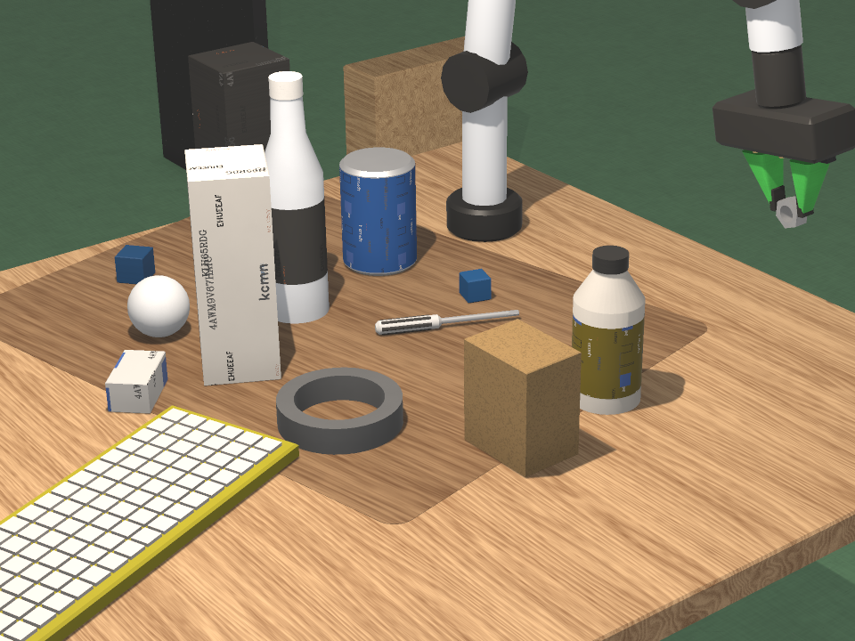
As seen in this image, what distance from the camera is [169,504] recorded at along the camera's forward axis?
1.317 metres

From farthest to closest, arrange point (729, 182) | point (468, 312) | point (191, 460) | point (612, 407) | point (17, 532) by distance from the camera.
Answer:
point (729, 182) > point (468, 312) > point (612, 407) > point (191, 460) > point (17, 532)

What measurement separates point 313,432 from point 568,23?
3612mm

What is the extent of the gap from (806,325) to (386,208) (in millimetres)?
413

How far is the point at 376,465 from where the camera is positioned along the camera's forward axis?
1397 mm

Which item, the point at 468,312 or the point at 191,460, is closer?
the point at 191,460

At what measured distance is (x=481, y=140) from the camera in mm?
1752

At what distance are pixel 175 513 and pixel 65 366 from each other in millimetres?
302

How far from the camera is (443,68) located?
173.2 cm

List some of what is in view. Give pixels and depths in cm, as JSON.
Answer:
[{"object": "cube", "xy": [134, 263], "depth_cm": 169.6}, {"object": "block", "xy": [475, 286], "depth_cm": 165.2}]

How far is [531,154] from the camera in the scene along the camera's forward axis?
13.014 feet

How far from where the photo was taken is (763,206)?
144.86 inches

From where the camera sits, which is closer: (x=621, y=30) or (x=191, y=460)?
(x=191, y=460)

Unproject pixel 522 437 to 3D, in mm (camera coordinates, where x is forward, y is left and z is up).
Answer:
(1363, -74, -92)

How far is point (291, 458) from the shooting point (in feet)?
4.587

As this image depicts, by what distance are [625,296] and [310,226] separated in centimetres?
32.1

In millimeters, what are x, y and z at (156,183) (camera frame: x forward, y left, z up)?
(3837, 598, 301)

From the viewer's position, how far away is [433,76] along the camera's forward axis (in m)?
3.368
